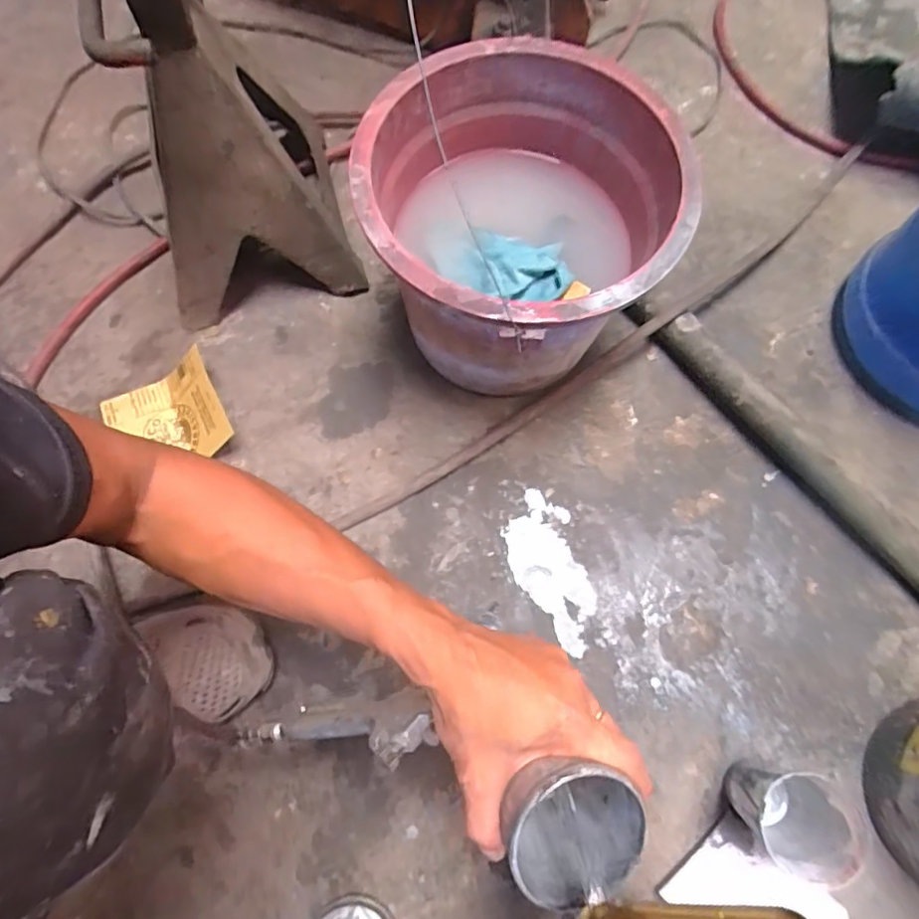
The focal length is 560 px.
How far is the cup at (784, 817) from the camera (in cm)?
47.0
